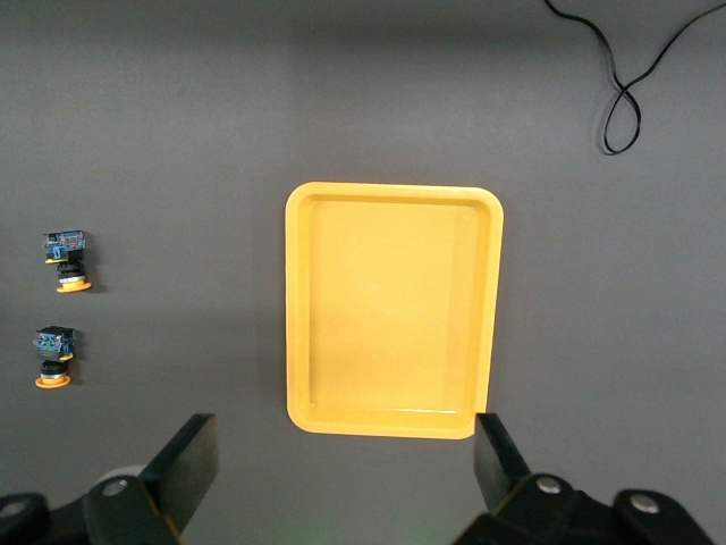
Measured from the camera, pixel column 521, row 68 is 51.9 centimetres away.
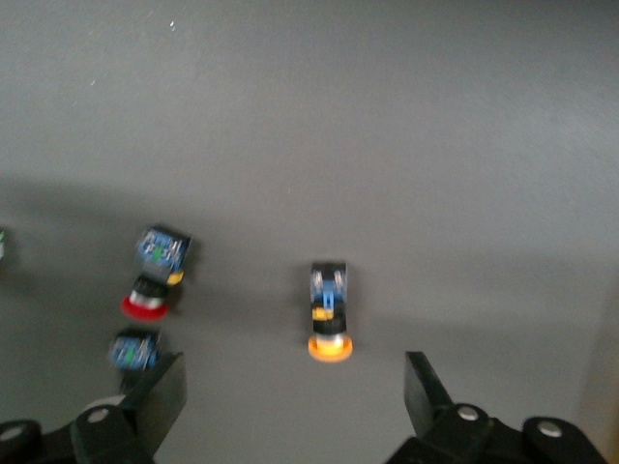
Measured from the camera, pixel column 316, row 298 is 30.7 centimetres away.
